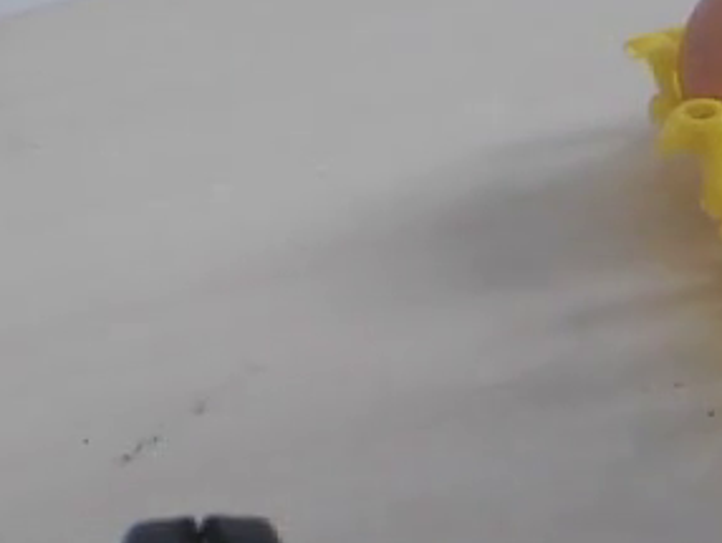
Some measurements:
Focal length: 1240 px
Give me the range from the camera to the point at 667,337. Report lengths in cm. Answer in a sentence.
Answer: Seen from the camera, the point at 667,337 lies at a depth of 37.7 centimetres.
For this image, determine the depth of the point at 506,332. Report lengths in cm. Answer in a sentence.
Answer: From the lens, the point at 506,332 is about 38.6 centimetres away.
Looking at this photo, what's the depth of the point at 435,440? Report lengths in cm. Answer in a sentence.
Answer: The distance from the camera to the point at 435,440 is 35.4 centimetres.
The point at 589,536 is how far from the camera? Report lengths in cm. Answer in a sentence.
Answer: The point at 589,536 has a depth from the camera of 32.2 centimetres.
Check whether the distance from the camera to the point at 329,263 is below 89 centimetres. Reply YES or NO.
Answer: YES.
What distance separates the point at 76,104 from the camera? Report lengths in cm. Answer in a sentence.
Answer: From the look of it, the point at 76,104 is 55.4 centimetres from the camera.
